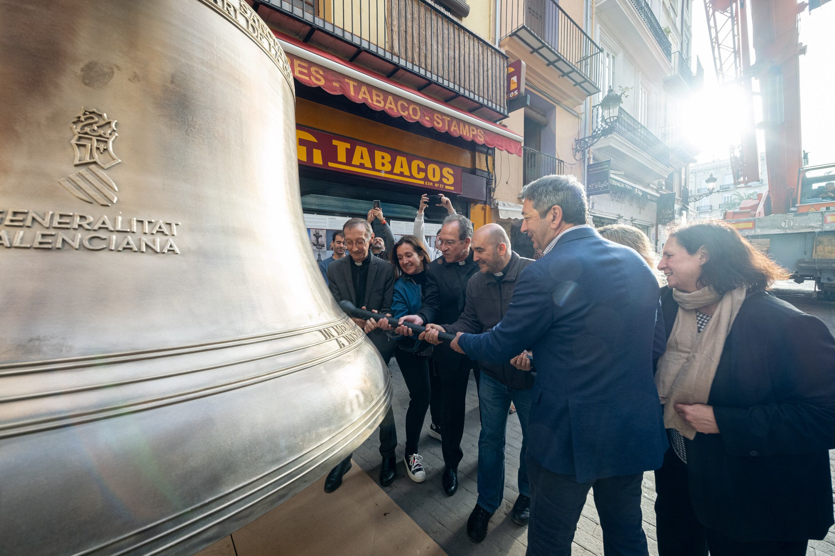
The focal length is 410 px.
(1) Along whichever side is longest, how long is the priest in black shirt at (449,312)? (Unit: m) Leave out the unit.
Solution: 1.73
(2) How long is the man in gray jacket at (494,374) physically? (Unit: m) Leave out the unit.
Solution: 1.64
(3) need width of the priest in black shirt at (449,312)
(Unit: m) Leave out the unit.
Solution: 0.50
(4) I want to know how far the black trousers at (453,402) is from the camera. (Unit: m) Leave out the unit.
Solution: 2.33
